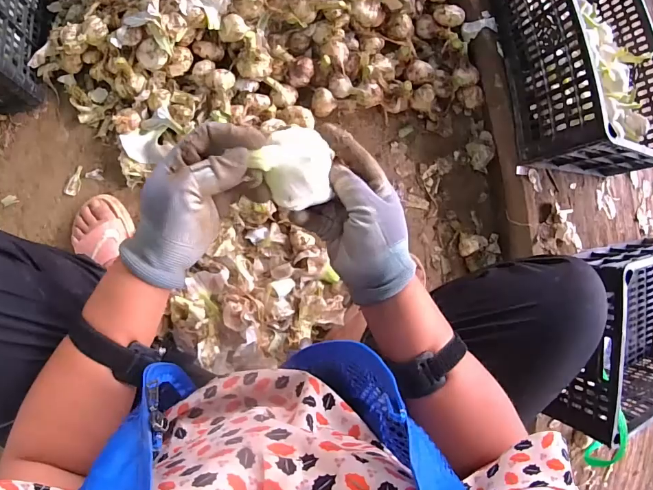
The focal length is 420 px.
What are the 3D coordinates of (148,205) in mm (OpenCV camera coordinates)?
(-130, -30, 292)

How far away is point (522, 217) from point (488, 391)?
19.67 inches

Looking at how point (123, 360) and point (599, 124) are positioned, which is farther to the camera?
point (599, 124)

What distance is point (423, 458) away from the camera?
0.217m

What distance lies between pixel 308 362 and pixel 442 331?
4.76 inches

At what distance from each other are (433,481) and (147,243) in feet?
0.839

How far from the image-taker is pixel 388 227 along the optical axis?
0.348 metres

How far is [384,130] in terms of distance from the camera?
2.572 feet

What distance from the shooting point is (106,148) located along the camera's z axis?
658 mm

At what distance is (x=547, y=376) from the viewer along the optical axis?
0.373 meters

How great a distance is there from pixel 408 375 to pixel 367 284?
86 mm

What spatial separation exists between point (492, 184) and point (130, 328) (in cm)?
79.5

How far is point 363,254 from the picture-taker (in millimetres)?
351

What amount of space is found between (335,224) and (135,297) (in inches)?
7.44

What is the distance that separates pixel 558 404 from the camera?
667mm

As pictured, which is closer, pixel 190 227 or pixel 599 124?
pixel 190 227

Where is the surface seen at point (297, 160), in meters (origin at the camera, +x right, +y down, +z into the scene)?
(-0.021, -0.064, 0.317)

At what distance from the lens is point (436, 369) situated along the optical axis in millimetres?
342

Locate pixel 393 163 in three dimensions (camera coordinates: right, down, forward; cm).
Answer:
(13.0, -15.3, 78.5)

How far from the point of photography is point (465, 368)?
0.352 metres
